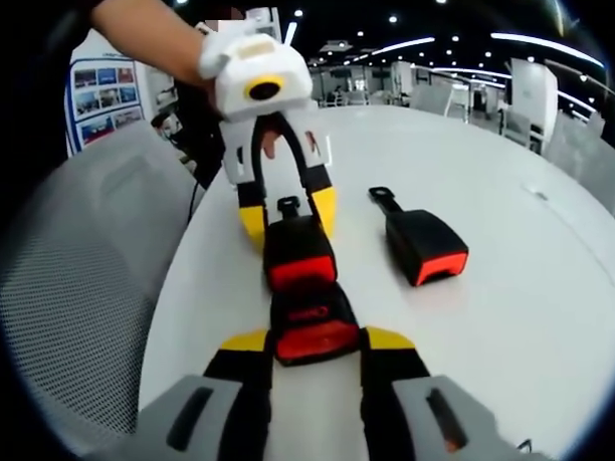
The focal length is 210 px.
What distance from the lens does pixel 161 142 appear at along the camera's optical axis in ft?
0.971

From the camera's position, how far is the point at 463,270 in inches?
5.59

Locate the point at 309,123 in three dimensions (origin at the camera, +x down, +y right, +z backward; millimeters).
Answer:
(-94, 1, -168)

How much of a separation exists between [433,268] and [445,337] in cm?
5.0

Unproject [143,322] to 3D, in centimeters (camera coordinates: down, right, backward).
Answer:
(9.3, -16.9, -15.3)

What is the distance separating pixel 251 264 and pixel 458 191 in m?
0.287

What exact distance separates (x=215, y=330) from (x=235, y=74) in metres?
0.180

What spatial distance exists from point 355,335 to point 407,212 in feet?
0.407

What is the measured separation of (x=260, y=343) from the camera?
9.1 centimetres

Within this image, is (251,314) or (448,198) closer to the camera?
(251,314)

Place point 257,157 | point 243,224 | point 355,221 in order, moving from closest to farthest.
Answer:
point 257,157 < point 355,221 < point 243,224

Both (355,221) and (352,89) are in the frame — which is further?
(352,89)

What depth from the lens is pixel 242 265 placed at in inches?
7.41

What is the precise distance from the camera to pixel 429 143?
44.4 centimetres

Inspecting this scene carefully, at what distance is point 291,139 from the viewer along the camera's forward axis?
6.96 inches

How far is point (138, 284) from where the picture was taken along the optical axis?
0.171 m

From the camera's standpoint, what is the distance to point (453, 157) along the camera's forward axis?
35.8 centimetres

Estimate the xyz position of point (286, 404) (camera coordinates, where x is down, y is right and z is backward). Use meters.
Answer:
(0.097, -0.012, -0.089)

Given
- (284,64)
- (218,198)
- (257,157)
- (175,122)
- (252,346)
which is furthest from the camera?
(175,122)

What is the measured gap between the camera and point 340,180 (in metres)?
0.304

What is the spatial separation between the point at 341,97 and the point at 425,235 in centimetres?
592.9

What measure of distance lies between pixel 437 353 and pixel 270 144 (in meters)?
0.233

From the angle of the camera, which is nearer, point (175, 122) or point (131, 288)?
point (131, 288)
